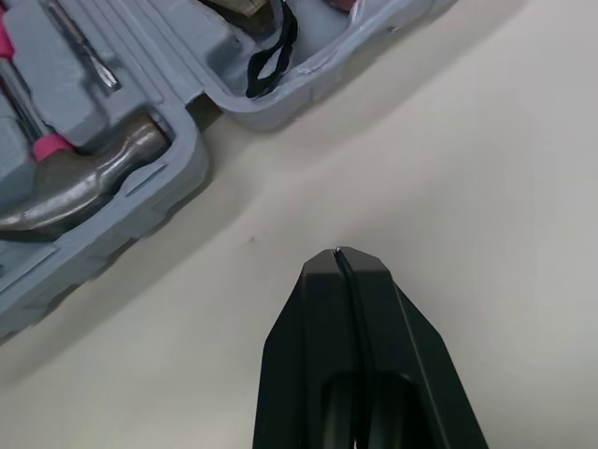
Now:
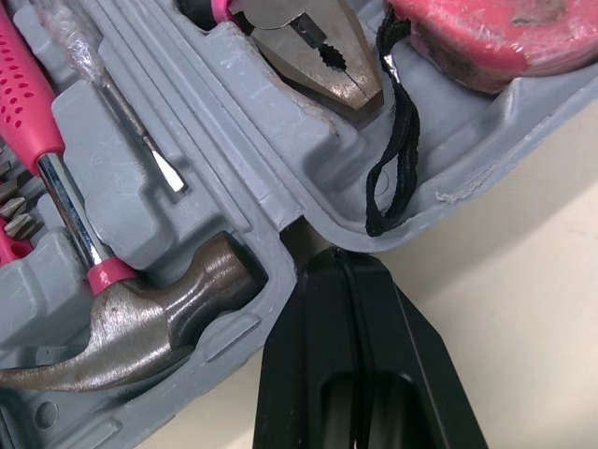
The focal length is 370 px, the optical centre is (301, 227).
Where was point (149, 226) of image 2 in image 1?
[85, 108]
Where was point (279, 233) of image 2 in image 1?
[185, 104]
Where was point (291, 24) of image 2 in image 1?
out of view
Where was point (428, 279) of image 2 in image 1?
[305, 148]
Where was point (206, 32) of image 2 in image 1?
out of view
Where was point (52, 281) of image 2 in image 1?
[2, 153]
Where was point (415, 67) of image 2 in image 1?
out of view
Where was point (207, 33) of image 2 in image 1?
out of view
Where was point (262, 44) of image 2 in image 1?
out of view
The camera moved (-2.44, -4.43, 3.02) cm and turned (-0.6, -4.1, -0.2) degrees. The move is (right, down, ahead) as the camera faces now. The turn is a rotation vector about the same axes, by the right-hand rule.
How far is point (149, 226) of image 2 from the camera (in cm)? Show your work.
In image 1: (85, 108)
Lens distortion: small
Without the rotation = (85, 108) rotated by (0.6, 4.1, 0.2) degrees = (119, 108)
Shift in y = 108 - 226 = -118 px
Pixels from centre = 108 - 227 = -119 px
Depth = (focal length * move down - pixels from centre * move ahead) / shift = (370 * (-4.43) - (-119) * 3.02) / (-118) = (-1639.1 - (-359.38)) / (-118) = -1279.72 / (-118) = 10.8 cm
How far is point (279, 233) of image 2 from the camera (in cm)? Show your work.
In image 1: (185, 104)
Lens distortion: small
Without the rotation = (185, 104) rotated by (0.6, 4.1, 0.2) degrees = (214, 102)
Shift in y = 102 - 233 = -131 px
Pixels from centre = 102 - 227 = -125 px
Depth = (focal length * move down - pixels from centre * move ahead) / shift = (370 * (-4.43) - (-125) * 3.02) / (-131) = (-1639.1 - (-377.5)) / (-131) = -1261.6 / (-131) = 9.6 cm
